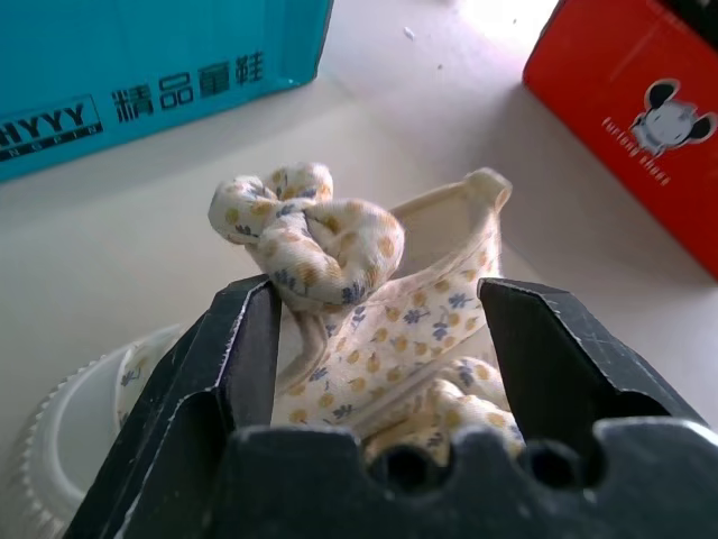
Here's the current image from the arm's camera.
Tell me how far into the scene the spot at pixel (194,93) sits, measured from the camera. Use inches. Around 9.2 in.
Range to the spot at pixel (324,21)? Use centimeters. Close to 24.7 cm.
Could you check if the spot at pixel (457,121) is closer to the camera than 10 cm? no
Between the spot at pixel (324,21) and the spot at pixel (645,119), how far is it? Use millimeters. 204 mm or so.
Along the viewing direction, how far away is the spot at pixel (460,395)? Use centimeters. It's 14.1 cm away.
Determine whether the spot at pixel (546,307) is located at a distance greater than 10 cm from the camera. no
